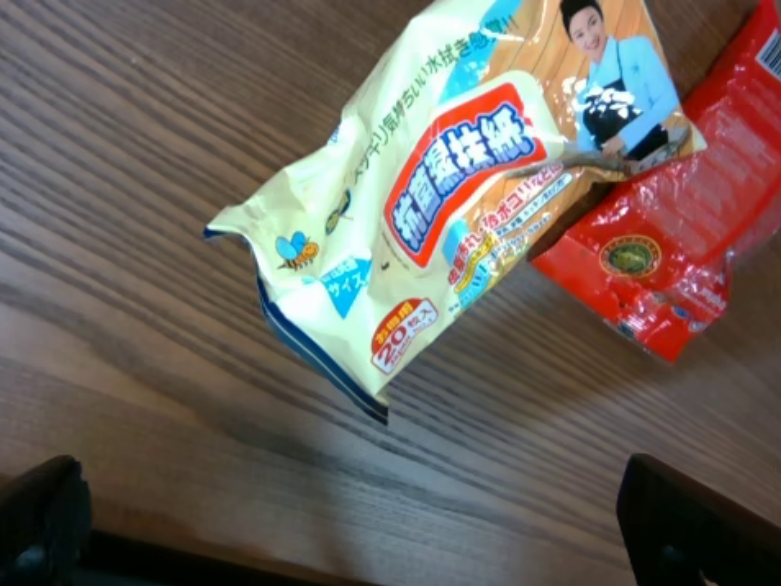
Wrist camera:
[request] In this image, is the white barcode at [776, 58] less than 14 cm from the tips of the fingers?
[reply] no
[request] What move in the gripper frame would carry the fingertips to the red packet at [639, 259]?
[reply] right by 14.6 cm; down by 3.0 cm; forward by 18.1 cm
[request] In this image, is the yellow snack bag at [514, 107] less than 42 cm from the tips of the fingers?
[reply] yes
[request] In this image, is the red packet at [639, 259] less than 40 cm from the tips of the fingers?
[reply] yes
